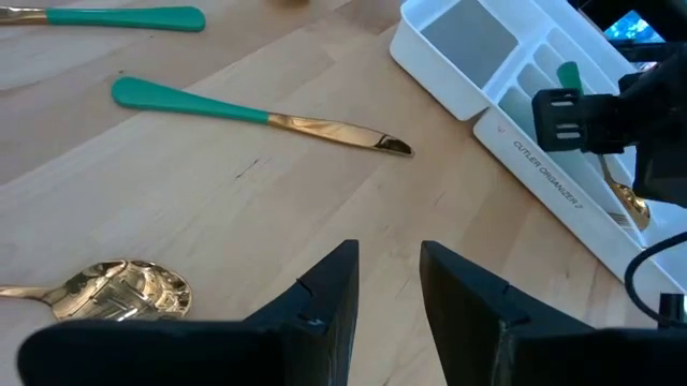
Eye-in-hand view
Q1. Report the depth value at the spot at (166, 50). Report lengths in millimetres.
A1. 253 mm

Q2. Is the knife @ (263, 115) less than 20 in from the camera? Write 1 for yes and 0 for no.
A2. 1

